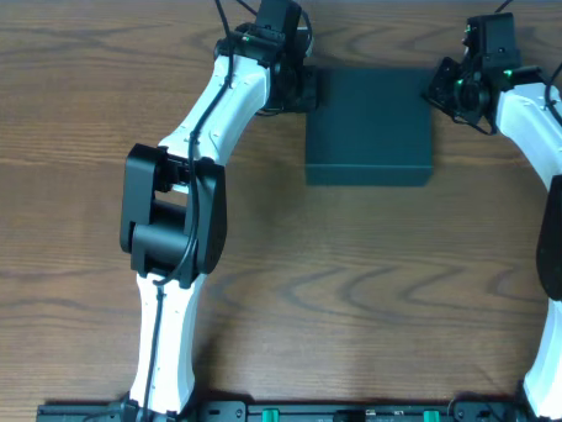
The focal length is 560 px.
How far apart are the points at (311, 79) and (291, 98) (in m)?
0.047
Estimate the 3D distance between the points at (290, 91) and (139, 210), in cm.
33.2
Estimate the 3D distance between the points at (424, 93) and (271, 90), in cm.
26.0
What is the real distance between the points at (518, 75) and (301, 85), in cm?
31.2
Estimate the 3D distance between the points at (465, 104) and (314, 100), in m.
0.220
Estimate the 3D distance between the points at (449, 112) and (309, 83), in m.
0.220
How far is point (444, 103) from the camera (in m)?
0.845
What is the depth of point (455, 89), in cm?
81.5
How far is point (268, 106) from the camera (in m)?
0.866
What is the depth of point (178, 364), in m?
0.644
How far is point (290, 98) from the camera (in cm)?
82.4
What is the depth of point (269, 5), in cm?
73.5
